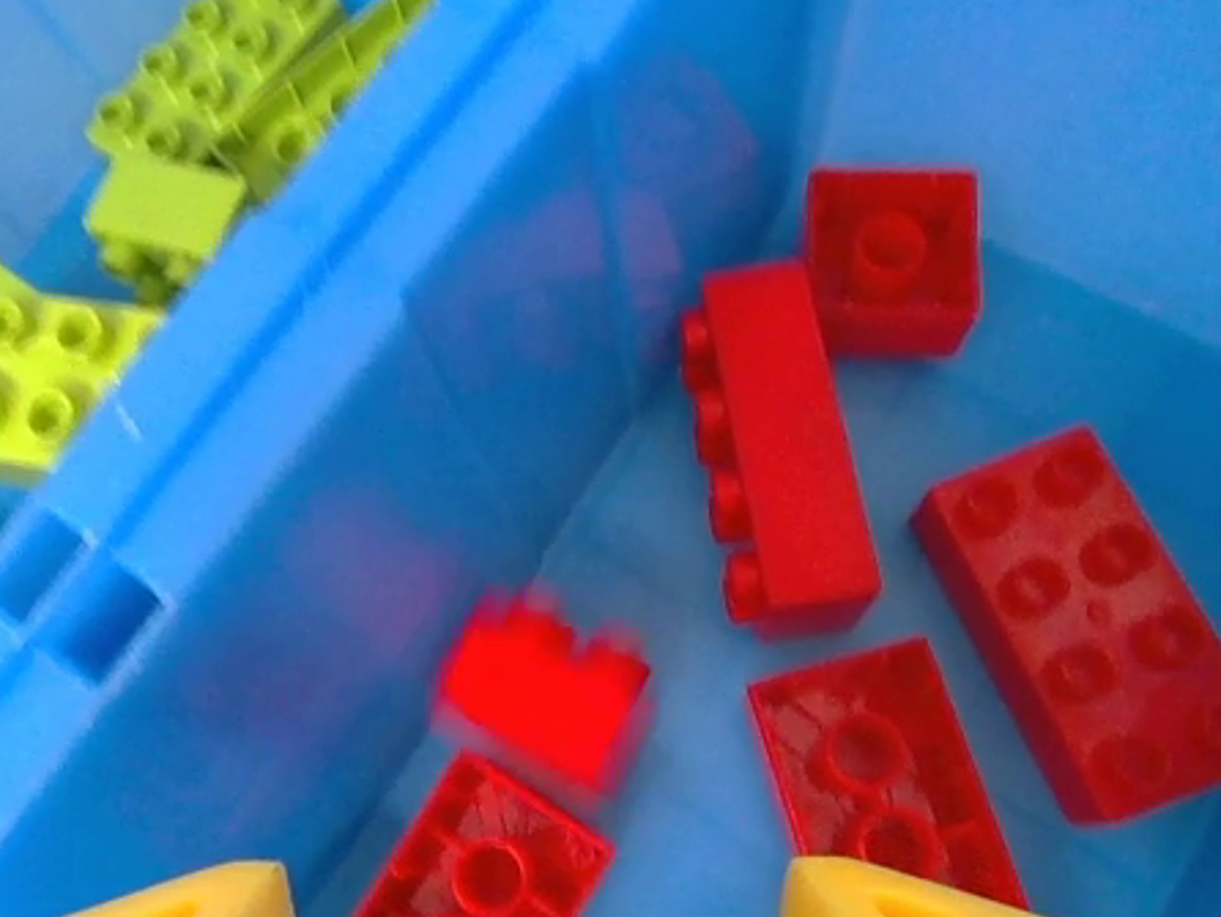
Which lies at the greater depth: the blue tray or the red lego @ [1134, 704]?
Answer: red lego
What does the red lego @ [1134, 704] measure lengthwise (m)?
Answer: 0.062
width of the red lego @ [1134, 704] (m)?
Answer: 0.034
